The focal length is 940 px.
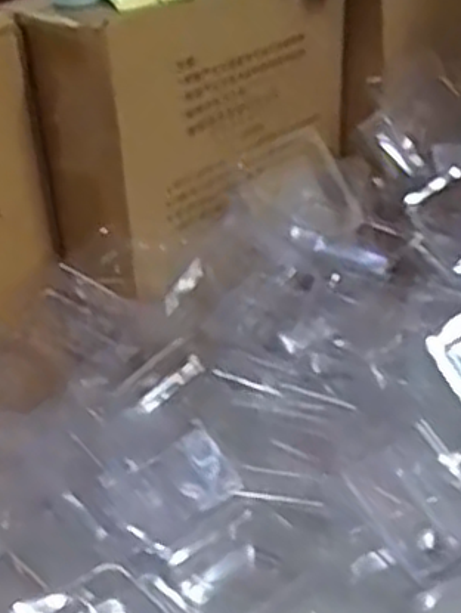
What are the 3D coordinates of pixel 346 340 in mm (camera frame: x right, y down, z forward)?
(80, 24, 652)

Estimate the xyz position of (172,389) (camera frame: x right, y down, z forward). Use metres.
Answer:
(-0.037, 0.053, 0.592)

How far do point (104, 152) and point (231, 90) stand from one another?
0.416 feet

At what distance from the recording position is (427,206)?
2.279 feet

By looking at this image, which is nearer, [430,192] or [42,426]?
[42,426]

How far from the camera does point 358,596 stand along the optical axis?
0.504 m

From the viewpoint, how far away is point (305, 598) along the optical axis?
19.75 inches

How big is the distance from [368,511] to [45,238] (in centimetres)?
29.5

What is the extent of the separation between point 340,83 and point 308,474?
396 mm

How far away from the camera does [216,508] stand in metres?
0.545

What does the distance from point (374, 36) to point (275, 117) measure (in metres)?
0.117

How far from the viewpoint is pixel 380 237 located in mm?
705

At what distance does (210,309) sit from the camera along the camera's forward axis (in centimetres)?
62.4

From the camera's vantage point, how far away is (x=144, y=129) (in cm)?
62.9

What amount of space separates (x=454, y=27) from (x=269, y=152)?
0.785 ft

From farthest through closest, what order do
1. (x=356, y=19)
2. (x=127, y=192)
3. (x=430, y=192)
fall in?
(x=356, y=19) > (x=430, y=192) > (x=127, y=192)

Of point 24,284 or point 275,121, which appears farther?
point 275,121

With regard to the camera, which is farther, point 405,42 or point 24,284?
point 405,42

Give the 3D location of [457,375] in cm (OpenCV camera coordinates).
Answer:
(15.5, 4.8, 64.2)

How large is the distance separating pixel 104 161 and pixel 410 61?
32.4 cm

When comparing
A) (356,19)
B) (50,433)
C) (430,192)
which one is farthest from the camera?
(356,19)

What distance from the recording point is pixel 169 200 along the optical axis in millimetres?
671

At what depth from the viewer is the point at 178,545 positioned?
1.744ft
